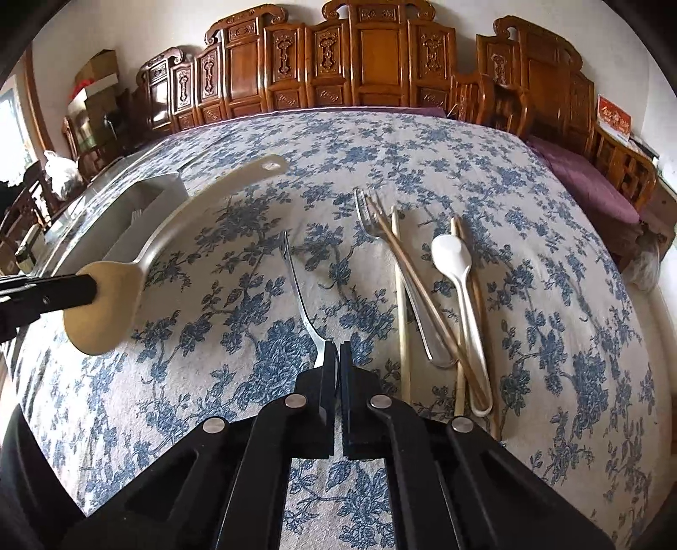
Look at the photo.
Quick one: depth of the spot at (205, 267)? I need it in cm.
around 21.8 centimetres
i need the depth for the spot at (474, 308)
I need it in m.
around 0.162 metres
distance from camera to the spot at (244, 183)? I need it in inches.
around 4.8 inches
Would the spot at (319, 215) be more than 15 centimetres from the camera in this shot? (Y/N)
Y
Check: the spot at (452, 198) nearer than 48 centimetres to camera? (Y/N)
Y
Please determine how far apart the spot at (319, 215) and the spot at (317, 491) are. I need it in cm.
around 23.0 centimetres
